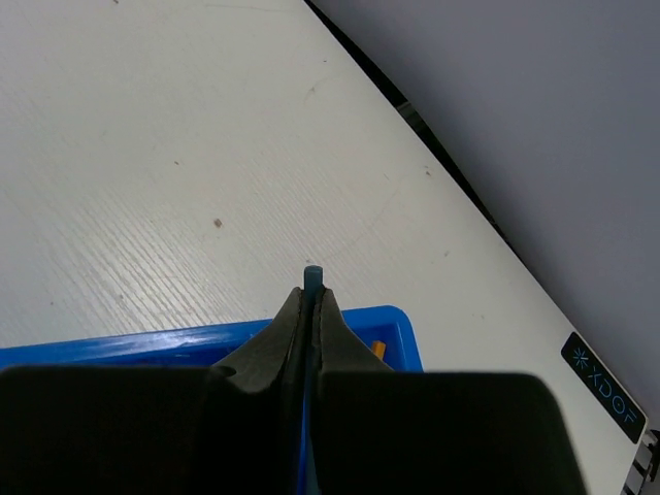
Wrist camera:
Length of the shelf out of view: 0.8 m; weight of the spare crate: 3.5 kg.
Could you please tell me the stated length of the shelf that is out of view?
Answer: The stated length of the shelf is 0.8 m.
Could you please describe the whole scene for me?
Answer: A dark gripper reaches in from the bottom of the view, with its closed jaws holding a slim, dark bluish item, above a blue container with a raised rim. Behind it is a pale, scuffed surface with small specks, and a plain grey surface rises on the right. A small black label with light blue lettering sits near the right edge.
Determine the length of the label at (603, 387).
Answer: approx. 4.4 inches
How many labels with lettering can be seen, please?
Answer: Just one.
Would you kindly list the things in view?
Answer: In view are a dark gripper, a slim dark bluish item in its jaws, a blue container, a small orange item, a pale scuffed surface, a grey surface and a black label.
